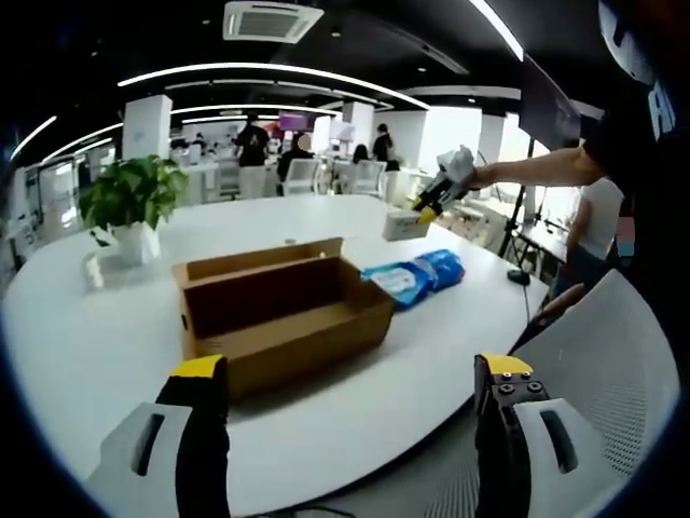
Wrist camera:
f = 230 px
Looking at this photo, what's the depth of the surface at x=422, y=125? Reply in plain English. Looking through the camera, the surface at x=422, y=125 is about 5.194 m away.
What is the direct line distance between the surface at x=259, y=161 and the surface at x=256, y=393? Reply in plain English. From the surface at x=259, y=161 to the surface at x=256, y=393 it is 2.963 m.
Compute the norm of the vector from the surface at x=250, y=194 to the surface at x=422, y=125. Reply in plain English. The estimated distance from the surface at x=422, y=125 to the surface at x=250, y=194 is 4.879 m.
Of the surface at x=173, y=257 and the surface at x=455, y=177, which is a longer way from the camera? Reply in plain English. Of the two, the surface at x=173, y=257 and the surface at x=455, y=177, the farther is the surface at x=173, y=257.
In terms of depth, which comes first from the camera: the surface at x=256, y=393 or the surface at x=165, y=335? Reply in plain English. Between the surface at x=256, y=393 and the surface at x=165, y=335, the one that comes first in depth is the surface at x=256, y=393.
The surface at x=165, y=335 and the surface at x=173, y=257: distance? Reply in plain English. From the surface at x=165, y=335 to the surface at x=173, y=257 it is 0.315 m.
What's the distance to the surface at x=250, y=194 from the camera position? Reply in plain English. The distance from the camera to the surface at x=250, y=194 is 2.736 m.
Would you say the surface at x=259, y=161 lies more than 6 m from where the camera is? Write 1 for yes and 0 for no. 0
